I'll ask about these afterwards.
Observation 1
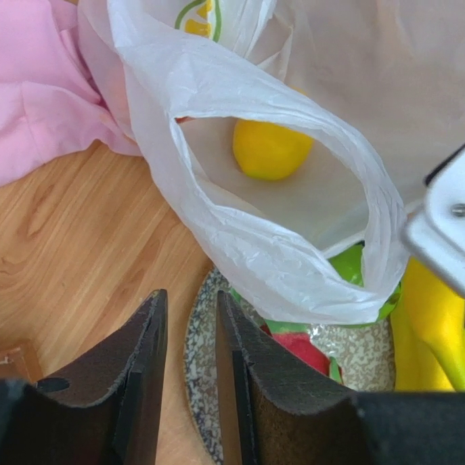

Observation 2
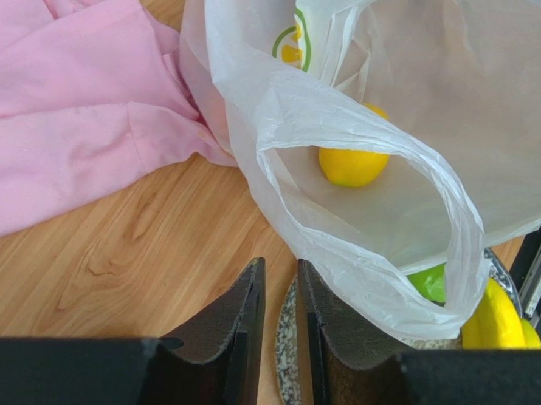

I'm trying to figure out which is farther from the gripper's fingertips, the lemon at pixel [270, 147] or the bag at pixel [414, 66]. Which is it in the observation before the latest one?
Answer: the bag
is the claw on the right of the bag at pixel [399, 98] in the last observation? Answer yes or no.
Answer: no
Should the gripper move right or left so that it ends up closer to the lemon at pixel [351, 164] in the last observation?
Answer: right
